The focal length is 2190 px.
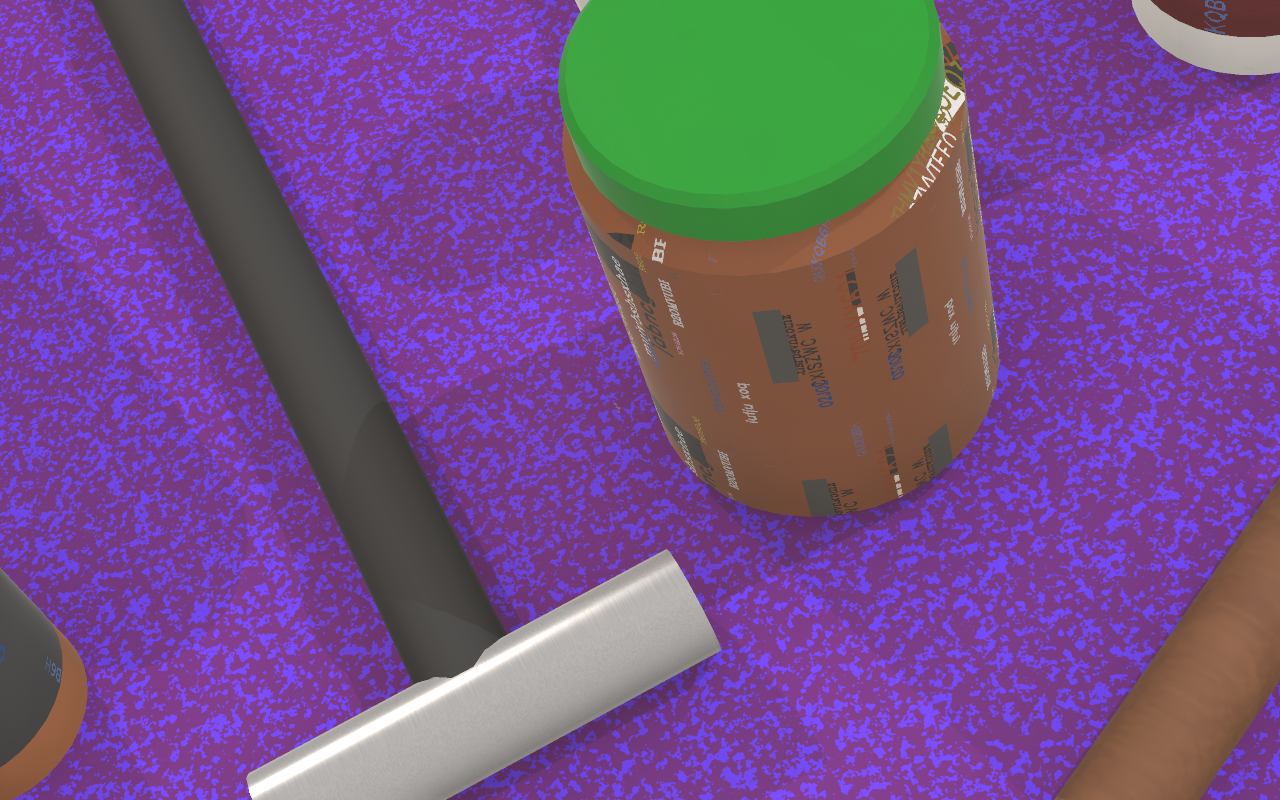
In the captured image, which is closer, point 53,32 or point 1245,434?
point 1245,434

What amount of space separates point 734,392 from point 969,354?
59 mm

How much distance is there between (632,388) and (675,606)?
83mm

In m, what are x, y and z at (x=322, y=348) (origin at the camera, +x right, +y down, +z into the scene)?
(-0.082, -0.013, 0.561)

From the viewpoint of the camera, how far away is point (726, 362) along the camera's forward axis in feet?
1.556

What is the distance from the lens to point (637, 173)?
0.438 meters

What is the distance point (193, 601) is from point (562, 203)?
0.148 metres

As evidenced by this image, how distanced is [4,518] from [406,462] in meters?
0.121

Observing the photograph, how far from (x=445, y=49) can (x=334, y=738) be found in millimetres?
232

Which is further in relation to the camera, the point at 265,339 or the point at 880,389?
the point at 265,339

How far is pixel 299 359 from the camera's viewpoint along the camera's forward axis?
22.05 inches

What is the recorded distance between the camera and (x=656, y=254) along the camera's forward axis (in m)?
0.450

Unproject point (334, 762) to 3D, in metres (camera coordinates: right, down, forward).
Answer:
(-0.069, 0.082, 0.494)

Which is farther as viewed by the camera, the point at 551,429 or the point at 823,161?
the point at 551,429

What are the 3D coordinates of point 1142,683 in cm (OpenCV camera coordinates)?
(10.8, 6.1, 47.0)

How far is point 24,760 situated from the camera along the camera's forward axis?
0.530m

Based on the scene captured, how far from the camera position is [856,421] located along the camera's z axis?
49.2 centimetres

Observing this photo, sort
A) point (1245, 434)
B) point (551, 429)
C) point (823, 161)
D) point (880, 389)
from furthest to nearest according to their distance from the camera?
point (551, 429)
point (1245, 434)
point (880, 389)
point (823, 161)

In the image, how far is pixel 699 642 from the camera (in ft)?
1.648

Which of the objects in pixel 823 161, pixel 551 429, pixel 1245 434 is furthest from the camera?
pixel 551 429

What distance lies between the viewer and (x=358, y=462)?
0.539 meters

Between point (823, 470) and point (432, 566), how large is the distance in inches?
3.76

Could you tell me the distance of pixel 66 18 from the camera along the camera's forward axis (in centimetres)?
68.5
